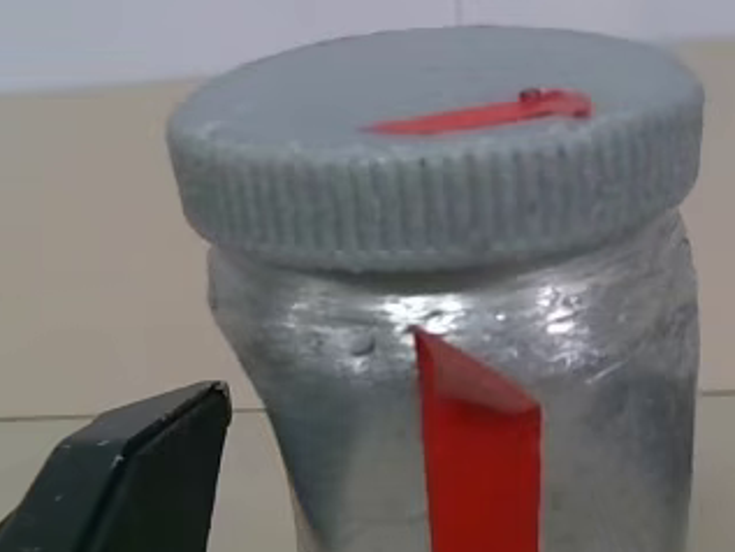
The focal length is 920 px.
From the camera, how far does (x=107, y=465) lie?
0.07 metres

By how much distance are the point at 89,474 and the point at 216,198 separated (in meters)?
0.02

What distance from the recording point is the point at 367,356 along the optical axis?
73 millimetres

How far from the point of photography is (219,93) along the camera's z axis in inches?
2.85

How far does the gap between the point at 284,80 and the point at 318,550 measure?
46mm

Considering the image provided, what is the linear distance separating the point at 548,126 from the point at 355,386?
0.03 meters

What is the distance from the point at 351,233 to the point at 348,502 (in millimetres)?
27

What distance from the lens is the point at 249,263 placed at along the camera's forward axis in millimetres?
79

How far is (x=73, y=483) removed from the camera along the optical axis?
7.1 cm

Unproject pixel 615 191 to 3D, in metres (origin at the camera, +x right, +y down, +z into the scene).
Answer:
(0.019, -0.007, 0.071)

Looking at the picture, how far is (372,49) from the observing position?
0.08 metres

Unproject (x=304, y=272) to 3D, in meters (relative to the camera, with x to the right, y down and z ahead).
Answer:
(-0.005, 0.000, 0.075)

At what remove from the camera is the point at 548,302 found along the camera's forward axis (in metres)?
0.07

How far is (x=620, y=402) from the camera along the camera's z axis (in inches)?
3.06
